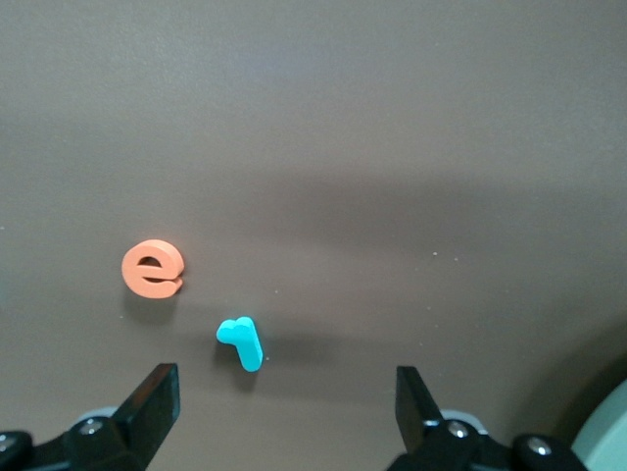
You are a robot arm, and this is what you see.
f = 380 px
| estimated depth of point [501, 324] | 18 cm |
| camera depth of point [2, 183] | 17 cm |
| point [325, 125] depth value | 16 cm |
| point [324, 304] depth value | 18 cm |
